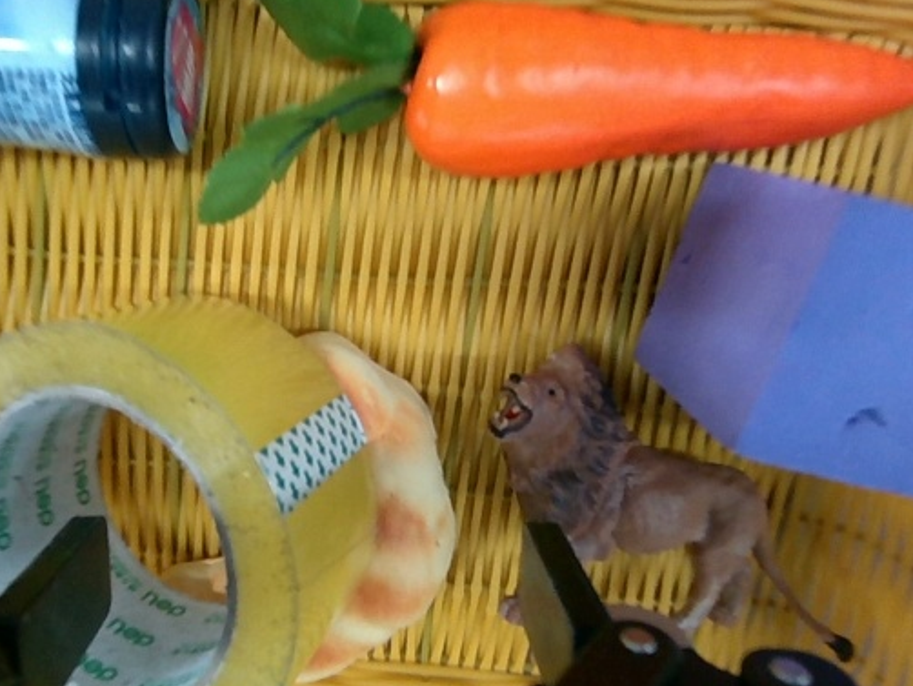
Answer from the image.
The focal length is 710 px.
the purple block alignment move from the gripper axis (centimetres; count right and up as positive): 11, 5
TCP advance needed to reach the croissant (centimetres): 3
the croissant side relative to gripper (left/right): right
